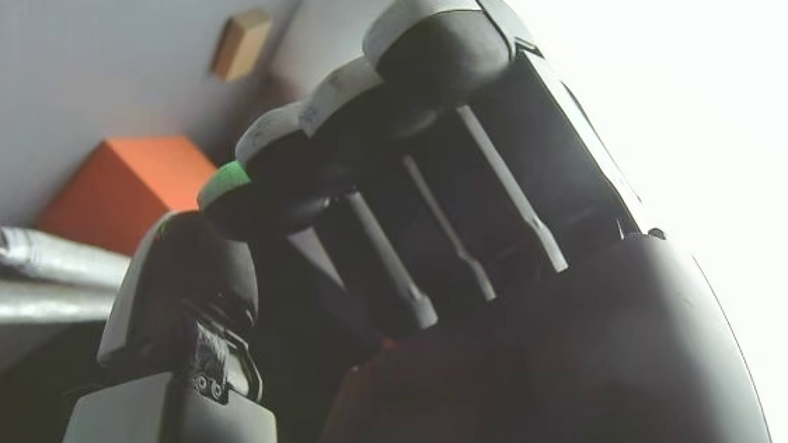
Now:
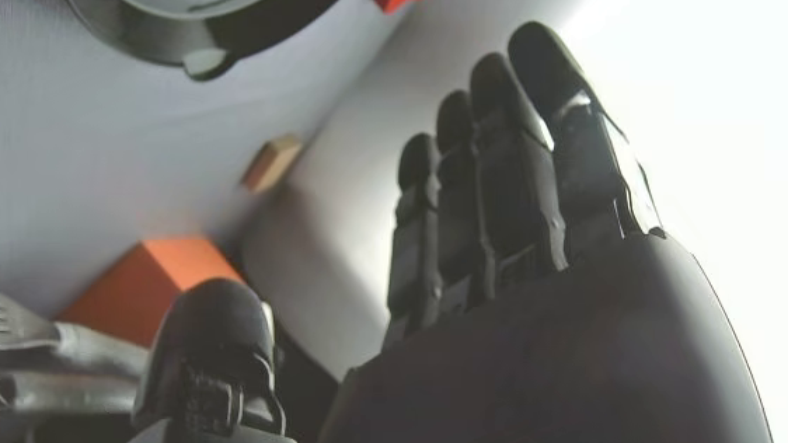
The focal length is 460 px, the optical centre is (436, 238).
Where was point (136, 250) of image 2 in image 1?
[101, 150]
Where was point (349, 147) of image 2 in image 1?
[332, 25]
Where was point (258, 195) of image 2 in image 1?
[234, 85]
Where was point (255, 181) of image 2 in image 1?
[226, 68]
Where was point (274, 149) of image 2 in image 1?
[239, 27]
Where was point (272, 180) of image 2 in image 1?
[247, 67]
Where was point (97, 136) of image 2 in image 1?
out of view
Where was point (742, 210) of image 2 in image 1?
out of view
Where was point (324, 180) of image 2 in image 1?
[308, 66]
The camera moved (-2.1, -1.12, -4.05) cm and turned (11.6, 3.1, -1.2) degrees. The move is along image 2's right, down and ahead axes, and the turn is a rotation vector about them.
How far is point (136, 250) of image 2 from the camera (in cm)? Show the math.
Same point in image 1: (101, 150)
Lens distortion: small
Corrected for the turn = (101, 150) rotated by (-11.6, -3.1, 1.2) degrees = (70, 235)
Disparity in x = 70 - 136 = -66 px
Pixels from centre = 70 - 436 = -366 px
Depth = (focal length × move right - pixels from centre × move ahead) / disparity = (460 × (-2.1) - (-366) × (-4.05)) / (-66) = (-966 - 1482.3) / (-66) = -2448.3 / (-66) = 37.1 cm
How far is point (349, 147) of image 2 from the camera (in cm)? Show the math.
Same point in image 1: (332, 25)
Lens distortion: small
Corrected for the turn = (332, 25) rotated by (-11.6, -3.1, 1.2) degrees = (317, 126)
Disparity in x = 317 - 349 = -32 px
Pixels from centre = 317 - 436 = -119 px
Depth = (focal length × move right - pixels from centre × move ahead) / disparity = (460 × (-2.1) - (-119) × (-4.05)) / (-32) = (-966 - 481.95) / (-32) = -1447.95 / (-32) = 45.2 cm
